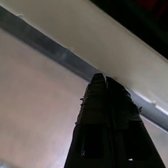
depth of the spot at (65, 92) (cm)	52
the spot at (21, 127) observed depth (cm)	52
the spot at (63, 110) depth value (cm)	53
d(the spot at (65, 92), the spot at (20, 78)) (cm)	10
